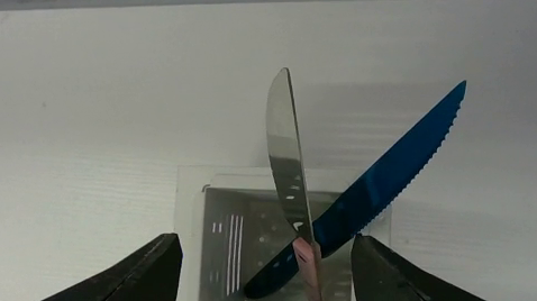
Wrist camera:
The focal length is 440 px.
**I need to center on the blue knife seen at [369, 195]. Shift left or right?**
right

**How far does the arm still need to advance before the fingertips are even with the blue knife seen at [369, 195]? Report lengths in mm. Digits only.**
35

